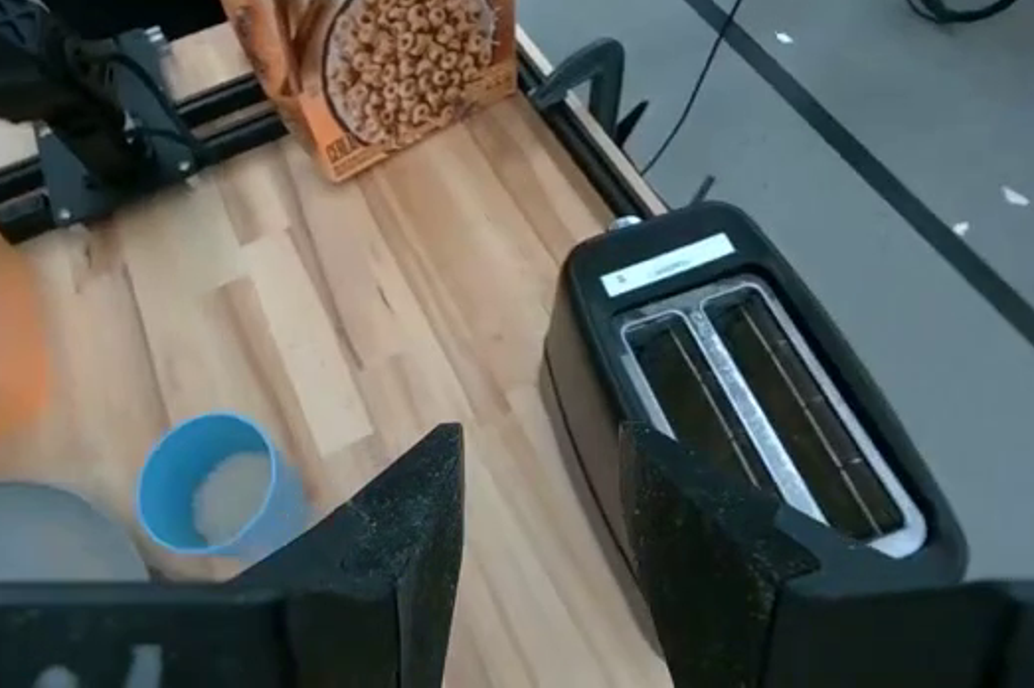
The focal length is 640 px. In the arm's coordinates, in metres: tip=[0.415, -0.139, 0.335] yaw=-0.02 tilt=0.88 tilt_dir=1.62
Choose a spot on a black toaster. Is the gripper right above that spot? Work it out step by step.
Black toaster: pixel (752, 390)
Spot straight below the gripper: (542, 630)
Offset right in the picture ≈ 0.109 m
Offset up in the picture ≈ 0.099 m
Picture right, in the arm's axes = (cos(yaw), sin(yaw)) = (cos(-0.02), sin(-0.02)) = (1.000, -0.020)
Picture up, in the arm's axes = (-sin(yaw), cos(yaw)) = (0.020, 1.000)
Move = offset right * picture right + offset up * picture up = 0.109 * (1.000, -0.020) + 0.099 * (0.020, 1.000) = (0.111, 0.097) m
Target = tip + move = (0.415, -0.139) + (0.111, 0.097) = (0.526, -0.042) m
Length of the move = sqrt(0.111^2 + 0.097^2) = 0.147 m
Lined up (within 0.02 m)? 0.147 >= 0.02, so no
